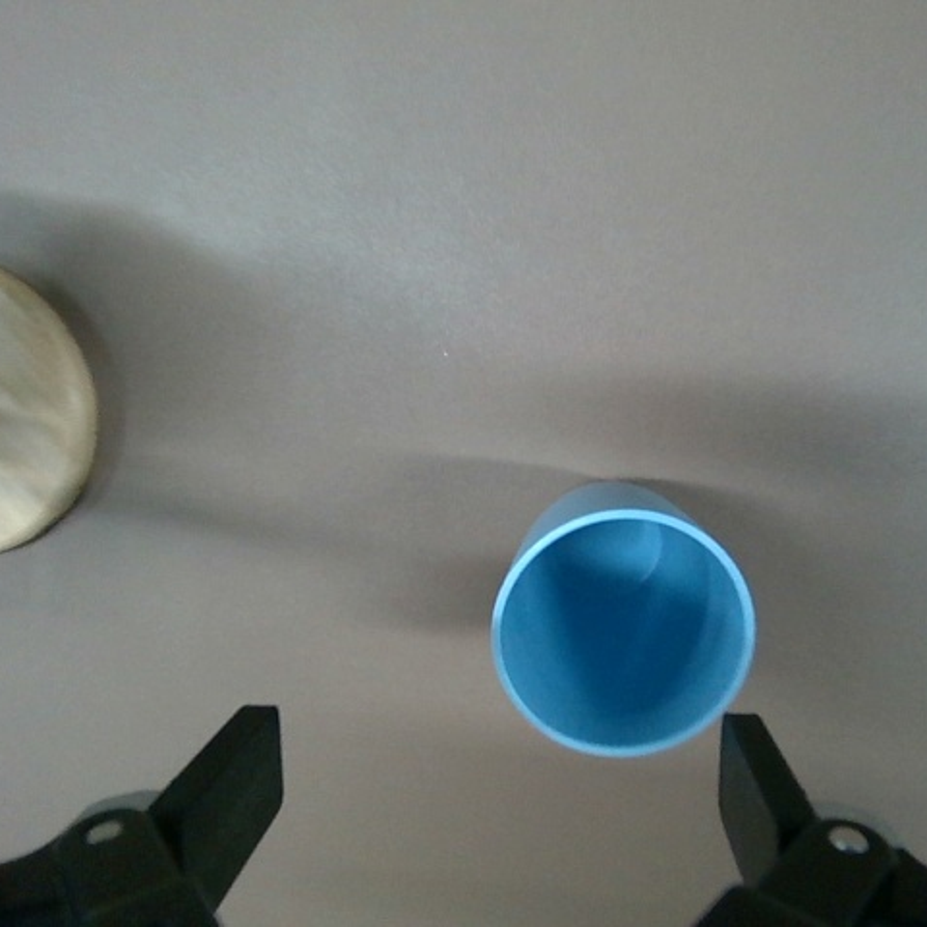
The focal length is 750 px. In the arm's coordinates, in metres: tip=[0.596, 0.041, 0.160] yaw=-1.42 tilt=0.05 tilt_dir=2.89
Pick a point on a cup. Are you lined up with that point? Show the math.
Cup: pixel (622, 618)
Going straight down, the gripper lands at: (524, 617)
Offset right in the image: about 0.039 m
Offset up in the image: about -0.024 m
Image right, in the arm's axes = (cos(yaw), sin(yaw)) = (cos(-1.42), sin(-1.42)) = (0.150, -0.989)
Image up, in the arm's axes = (-sin(yaw), cos(yaw)) = (0.989, 0.150)
Move = offset right * image right + offset up * image up = 0.039 * (0.150, -0.989) + (-0.024) * (0.989, 0.150) = (-0.018, -0.042) m
New position = tip + move = (0.596, 0.041) + (-0.018, -0.042) = (0.578, -0.001) m
Length of the move = sqrt((-0.018)^2 + (-0.042)^2) = 0.046 m
Lined up (within 0.02 m)? 0.046 >= 0.02, so no
